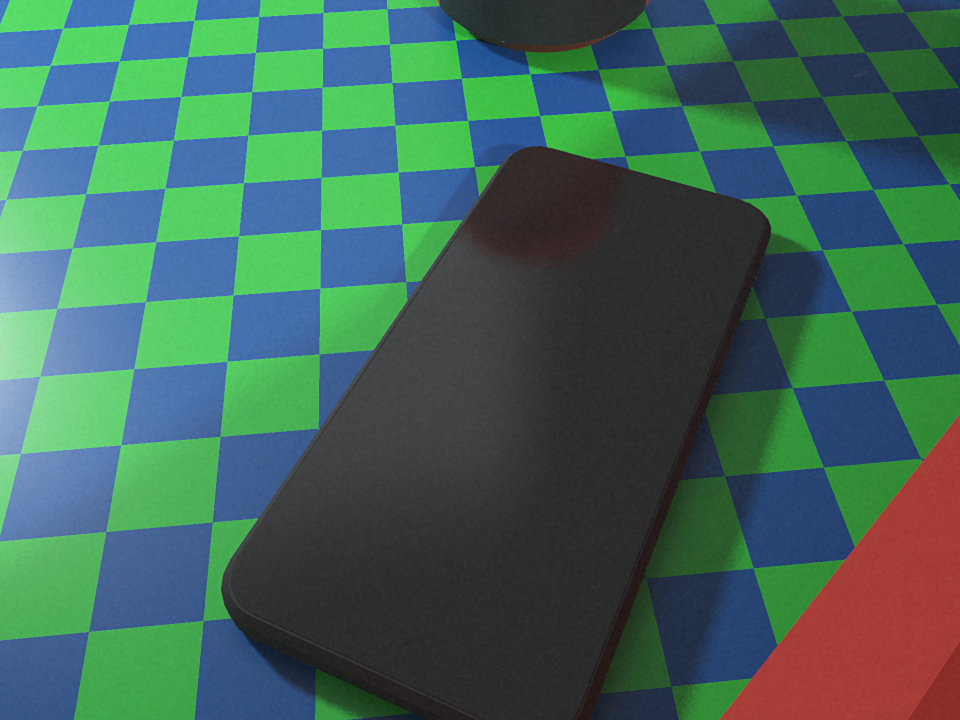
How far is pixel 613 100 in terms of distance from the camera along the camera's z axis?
268 mm

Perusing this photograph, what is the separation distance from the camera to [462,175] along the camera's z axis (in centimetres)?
24.8

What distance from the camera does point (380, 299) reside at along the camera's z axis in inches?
8.65

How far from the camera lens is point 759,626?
0.17 meters

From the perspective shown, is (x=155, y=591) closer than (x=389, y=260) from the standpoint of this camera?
Yes

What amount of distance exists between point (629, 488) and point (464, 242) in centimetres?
7.4

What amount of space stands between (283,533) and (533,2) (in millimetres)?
169

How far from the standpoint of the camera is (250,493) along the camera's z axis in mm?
187

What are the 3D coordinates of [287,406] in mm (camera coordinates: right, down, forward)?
(-41, 10, 200)

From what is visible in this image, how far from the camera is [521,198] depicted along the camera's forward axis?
22.9 centimetres

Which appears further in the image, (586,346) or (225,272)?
(225,272)

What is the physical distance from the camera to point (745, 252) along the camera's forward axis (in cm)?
21.7

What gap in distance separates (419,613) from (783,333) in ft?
0.35

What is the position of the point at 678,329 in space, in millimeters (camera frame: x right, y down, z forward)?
(43, -7, 202)

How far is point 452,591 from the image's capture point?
164 millimetres

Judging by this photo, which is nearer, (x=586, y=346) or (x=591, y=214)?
(x=586, y=346)

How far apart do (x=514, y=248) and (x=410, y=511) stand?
0.238 feet

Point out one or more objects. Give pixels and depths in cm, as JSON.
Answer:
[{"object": "phone", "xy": [508, 447], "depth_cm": 18.3}]
